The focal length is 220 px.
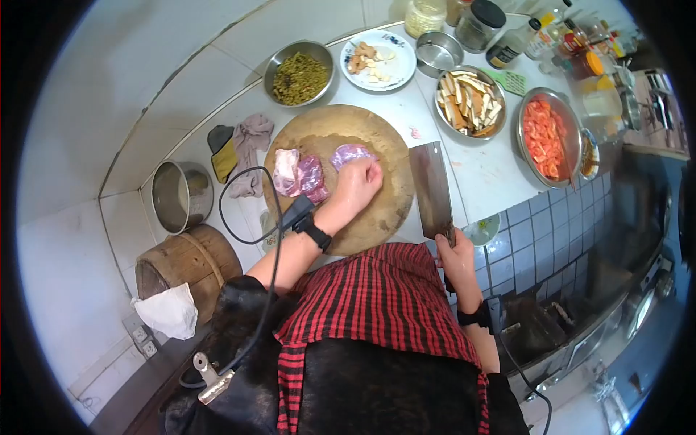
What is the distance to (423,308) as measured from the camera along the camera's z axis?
27.1 centimetres

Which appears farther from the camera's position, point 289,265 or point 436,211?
point 436,211

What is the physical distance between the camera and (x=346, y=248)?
0.542 m

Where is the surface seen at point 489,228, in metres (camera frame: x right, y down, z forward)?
(0.718, 0.062, 1.049)

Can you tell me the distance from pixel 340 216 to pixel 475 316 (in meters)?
0.305

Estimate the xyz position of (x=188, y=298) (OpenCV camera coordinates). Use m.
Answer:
(-0.410, 0.199, 0.403)

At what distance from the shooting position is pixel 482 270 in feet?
4.605

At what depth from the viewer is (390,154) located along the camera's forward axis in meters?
0.483

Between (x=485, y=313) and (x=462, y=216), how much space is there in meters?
0.296

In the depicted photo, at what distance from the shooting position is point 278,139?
0.508 m

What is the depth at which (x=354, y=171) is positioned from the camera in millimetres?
388

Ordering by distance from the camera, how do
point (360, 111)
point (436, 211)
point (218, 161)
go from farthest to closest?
point (218, 161)
point (360, 111)
point (436, 211)

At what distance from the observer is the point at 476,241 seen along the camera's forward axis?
108.1 cm

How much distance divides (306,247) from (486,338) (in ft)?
1.218

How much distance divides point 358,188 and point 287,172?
0.190m

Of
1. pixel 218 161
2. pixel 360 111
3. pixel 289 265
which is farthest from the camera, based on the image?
pixel 218 161

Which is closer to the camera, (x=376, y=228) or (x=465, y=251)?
(x=465, y=251)

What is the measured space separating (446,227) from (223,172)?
0.620 m

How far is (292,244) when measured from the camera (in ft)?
1.144

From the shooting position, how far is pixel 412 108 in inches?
19.96

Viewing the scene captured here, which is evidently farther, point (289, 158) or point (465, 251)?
point (289, 158)

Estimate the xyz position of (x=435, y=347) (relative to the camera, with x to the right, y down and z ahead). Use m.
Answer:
(0.081, 0.133, 0.191)

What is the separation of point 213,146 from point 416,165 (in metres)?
0.597
